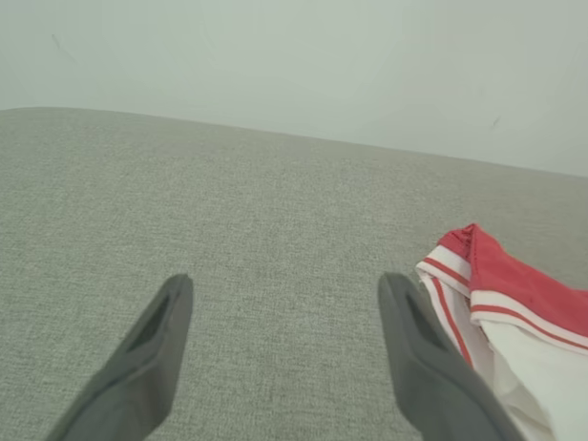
the depth at the surface at (524, 111)? [centimetres] Digits only.
=> 63.7
How far is the surface at (63, 329) away from the surface at (70, 49)? [centimetres] Digits only.
=> 51.4
Tell me the distance from the viewpoint to the surface at (430, 113). [centimetres] Digits only.
=> 64.1
Tell me if the surface at (63, 329) is beyond 10 cm from the camera. Write 1 for yes and 0 for no.
=> 1
camera to the surface at (459, 239) distance pls
[centimetres] Digits only.
=> 31.0
